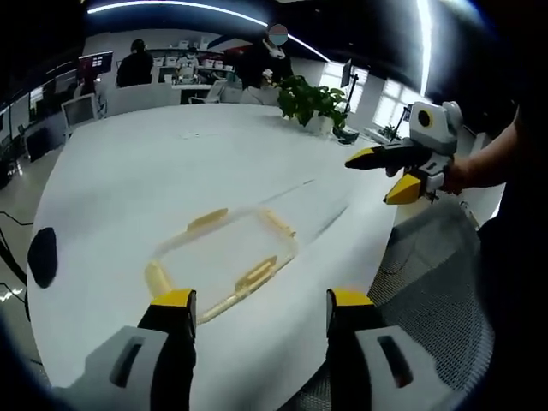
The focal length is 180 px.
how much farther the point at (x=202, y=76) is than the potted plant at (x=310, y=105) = 293.3 centimetres
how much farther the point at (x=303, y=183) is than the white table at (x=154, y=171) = 9.3 centimetres
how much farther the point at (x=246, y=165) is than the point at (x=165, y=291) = 25.7 centimetres
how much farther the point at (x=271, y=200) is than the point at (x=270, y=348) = 18.9 centimetres
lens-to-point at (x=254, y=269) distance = 17.6 centimetres
